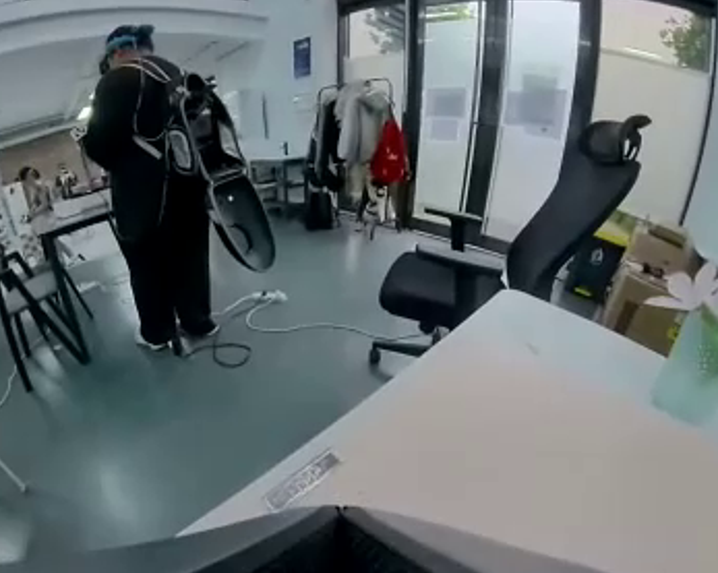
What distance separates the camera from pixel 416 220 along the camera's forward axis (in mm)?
3307

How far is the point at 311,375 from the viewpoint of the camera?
1292mm

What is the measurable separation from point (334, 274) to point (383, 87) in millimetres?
1838

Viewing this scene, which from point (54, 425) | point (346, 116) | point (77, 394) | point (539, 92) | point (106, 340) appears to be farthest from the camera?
point (346, 116)

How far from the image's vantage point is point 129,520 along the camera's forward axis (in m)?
0.636

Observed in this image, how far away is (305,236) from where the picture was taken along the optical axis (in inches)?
117.80

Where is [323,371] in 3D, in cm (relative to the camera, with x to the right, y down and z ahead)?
(-15.4, 37.1, 132.5)

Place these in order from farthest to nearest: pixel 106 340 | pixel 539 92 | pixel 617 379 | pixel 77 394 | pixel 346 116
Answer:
pixel 346 116, pixel 539 92, pixel 106 340, pixel 77 394, pixel 617 379

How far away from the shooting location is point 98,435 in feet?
2.928

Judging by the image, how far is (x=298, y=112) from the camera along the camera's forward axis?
134.92 inches

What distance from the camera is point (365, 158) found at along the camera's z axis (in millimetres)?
2841

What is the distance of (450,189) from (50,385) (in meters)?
3.361

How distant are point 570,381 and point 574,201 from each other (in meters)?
0.852

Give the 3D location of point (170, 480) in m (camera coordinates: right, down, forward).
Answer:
(-0.626, 0.619, 0.787)

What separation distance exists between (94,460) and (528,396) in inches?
53.31

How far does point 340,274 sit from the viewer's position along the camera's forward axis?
223.9cm

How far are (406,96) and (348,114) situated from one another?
25.43 inches

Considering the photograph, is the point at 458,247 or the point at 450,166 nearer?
the point at 458,247

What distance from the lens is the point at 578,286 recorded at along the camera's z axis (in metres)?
2.147

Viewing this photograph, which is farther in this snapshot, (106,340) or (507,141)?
(507,141)

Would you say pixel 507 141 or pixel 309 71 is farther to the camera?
pixel 309 71

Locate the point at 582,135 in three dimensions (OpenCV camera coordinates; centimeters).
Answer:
(77.8, -56.1, 96.2)

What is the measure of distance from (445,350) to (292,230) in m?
3.028
